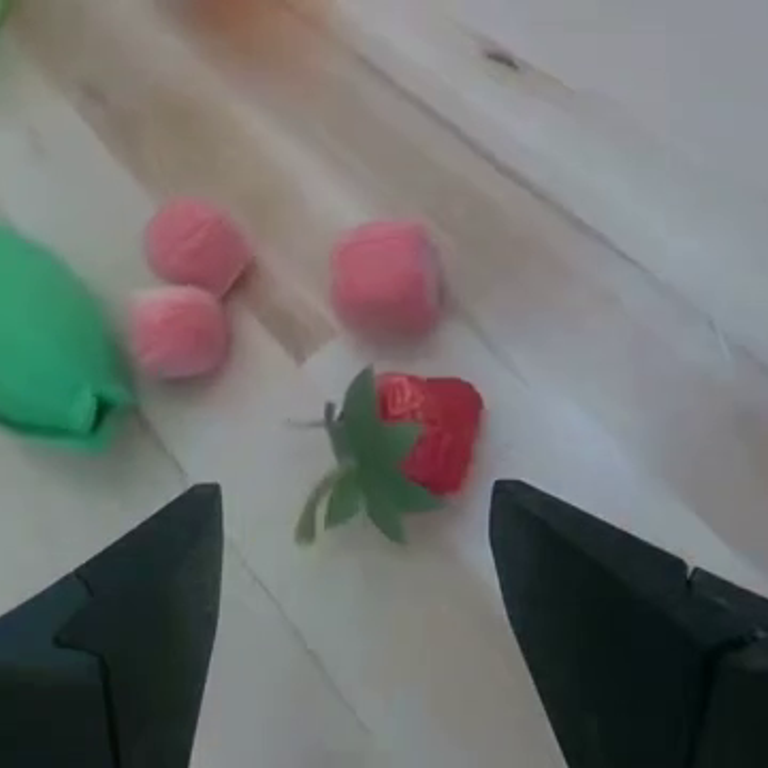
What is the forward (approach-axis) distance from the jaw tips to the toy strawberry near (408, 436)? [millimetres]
Approximately 39 millimetres.
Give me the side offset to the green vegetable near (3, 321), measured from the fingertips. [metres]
0.088 metres left.
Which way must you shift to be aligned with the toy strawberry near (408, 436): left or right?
Right.
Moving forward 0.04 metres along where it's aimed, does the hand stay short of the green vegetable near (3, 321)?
Yes.
